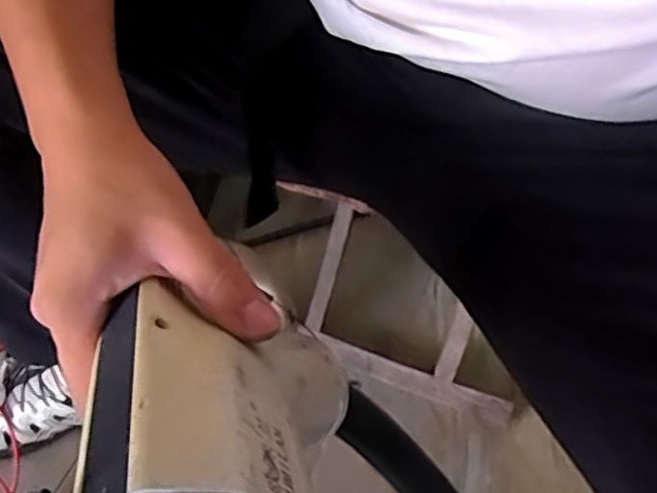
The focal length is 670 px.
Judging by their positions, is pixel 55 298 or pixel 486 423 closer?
pixel 55 298

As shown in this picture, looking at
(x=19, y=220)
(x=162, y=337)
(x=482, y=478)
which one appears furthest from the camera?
(x=482, y=478)

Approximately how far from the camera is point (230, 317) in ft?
0.87

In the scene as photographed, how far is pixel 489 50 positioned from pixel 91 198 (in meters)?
0.19

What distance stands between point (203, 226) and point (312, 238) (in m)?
0.57

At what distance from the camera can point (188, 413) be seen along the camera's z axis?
0.689 feet

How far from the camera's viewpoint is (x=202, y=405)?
0.21m

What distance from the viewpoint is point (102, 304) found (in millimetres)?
260

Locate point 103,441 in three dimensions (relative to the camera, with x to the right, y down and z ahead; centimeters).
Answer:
(-7.4, 6.2, 21.1)

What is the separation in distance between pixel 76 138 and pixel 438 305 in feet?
1.91

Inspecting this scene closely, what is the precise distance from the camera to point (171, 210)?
270 millimetres

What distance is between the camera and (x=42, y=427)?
2.065 ft

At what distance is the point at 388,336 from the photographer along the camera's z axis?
79.9cm

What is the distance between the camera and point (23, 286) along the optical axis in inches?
19.56

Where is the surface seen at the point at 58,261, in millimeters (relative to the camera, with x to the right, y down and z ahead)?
(-112, 6, 261)

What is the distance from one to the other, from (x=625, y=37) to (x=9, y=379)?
600 mm

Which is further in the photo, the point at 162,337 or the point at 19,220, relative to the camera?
the point at 19,220

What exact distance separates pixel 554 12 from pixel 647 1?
3.3cm

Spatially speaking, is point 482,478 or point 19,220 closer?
point 19,220

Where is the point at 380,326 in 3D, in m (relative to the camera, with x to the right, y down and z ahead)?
(0.049, 0.089, 0.806)

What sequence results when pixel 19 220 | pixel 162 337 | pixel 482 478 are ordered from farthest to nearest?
pixel 482 478 > pixel 19 220 > pixel 162 337

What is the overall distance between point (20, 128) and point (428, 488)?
0.36 meters

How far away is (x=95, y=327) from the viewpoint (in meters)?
0.26
